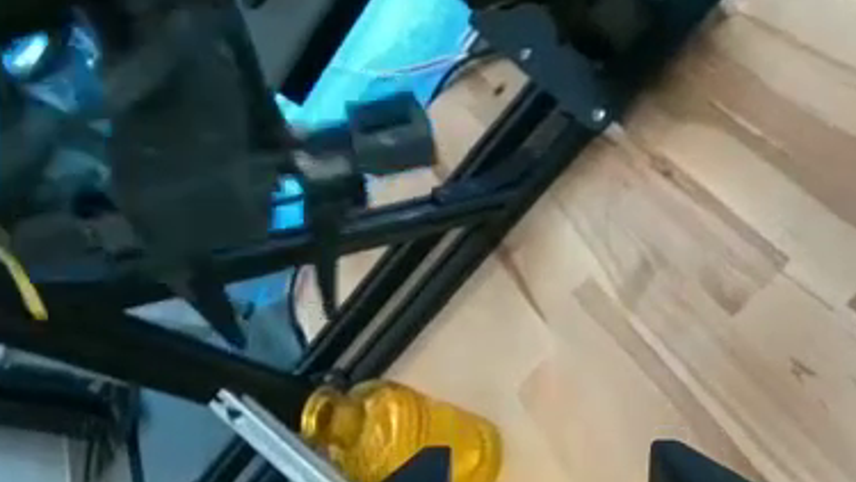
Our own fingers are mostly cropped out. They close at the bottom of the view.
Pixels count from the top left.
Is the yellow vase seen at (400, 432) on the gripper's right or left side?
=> left
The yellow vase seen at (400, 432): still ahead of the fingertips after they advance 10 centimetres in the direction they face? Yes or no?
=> yes
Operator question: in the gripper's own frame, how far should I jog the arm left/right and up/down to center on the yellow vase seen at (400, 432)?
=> 5.8 centimetres to the left and 13.9 centimetres down
